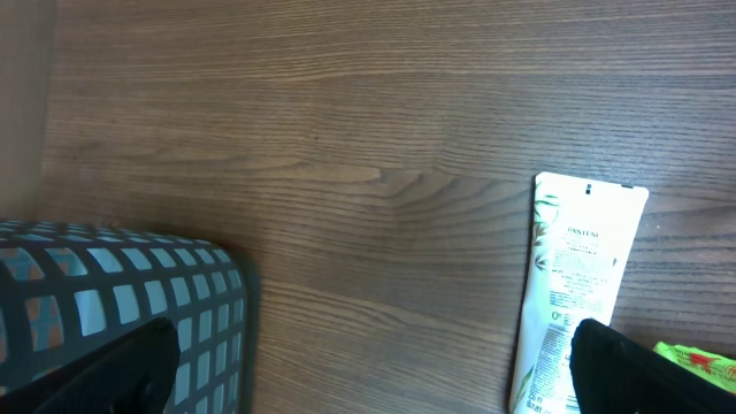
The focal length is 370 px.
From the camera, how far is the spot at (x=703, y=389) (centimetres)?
Roughly 6.1 cm.
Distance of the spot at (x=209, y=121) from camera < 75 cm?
yes
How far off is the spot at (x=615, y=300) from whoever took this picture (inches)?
Estimated at 11.2 in.
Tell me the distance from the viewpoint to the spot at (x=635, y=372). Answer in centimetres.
The camera is 7.0 cm from the spot at (x=635, y=372).
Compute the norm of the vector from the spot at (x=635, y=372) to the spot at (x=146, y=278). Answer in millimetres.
Best guess: 258 mm.
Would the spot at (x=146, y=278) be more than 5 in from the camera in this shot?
yes
